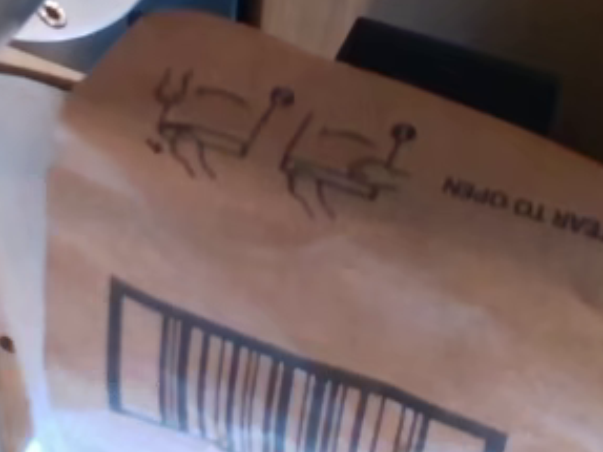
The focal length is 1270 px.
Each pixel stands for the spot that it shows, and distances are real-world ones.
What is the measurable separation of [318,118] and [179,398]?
2.44 inches

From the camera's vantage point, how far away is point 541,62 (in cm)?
28.7

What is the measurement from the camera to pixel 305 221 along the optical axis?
0.675 ft

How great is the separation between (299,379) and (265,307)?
15 mm

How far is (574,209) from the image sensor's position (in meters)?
0.200

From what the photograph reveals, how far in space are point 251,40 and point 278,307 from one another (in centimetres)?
4.7

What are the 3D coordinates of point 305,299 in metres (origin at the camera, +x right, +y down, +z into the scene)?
(0.001, 0.012, 0.212)

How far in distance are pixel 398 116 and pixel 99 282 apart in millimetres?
63

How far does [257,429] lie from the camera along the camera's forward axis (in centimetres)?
23.5

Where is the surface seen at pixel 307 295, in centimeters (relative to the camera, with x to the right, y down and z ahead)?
(0.1, 1.1, 21.2)

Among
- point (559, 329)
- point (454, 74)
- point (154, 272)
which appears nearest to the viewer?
point (559, 329)

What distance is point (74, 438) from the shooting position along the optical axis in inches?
11.01

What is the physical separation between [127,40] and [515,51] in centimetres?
10.4

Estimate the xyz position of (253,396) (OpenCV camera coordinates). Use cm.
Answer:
(-0.9, 3.0, 22.9)

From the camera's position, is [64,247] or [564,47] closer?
[64,247]

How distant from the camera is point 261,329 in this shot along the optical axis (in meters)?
0.219

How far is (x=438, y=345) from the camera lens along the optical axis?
207mm

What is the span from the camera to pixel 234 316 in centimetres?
22.0

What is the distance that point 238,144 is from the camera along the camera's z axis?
209mm

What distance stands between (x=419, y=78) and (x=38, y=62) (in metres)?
0.129

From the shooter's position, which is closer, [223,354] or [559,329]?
[559,329]

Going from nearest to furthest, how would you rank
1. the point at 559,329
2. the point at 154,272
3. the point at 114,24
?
1. the point at 559,329
2. the point at 154,272
3. the point at 114,24

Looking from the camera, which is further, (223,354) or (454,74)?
(454,74)
